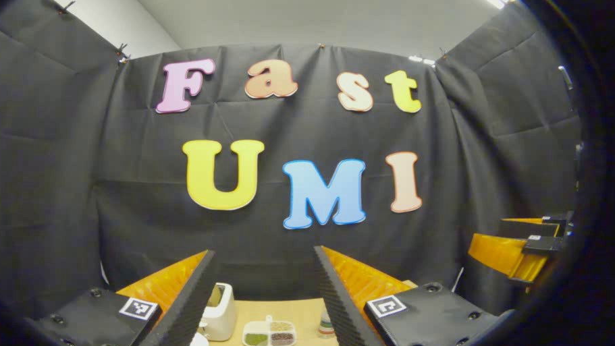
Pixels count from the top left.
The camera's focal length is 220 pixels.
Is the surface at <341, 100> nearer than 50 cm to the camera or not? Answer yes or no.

no

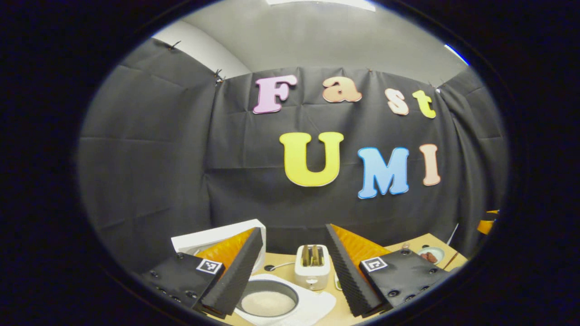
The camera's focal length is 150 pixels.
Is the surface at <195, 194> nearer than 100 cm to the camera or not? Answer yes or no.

yes

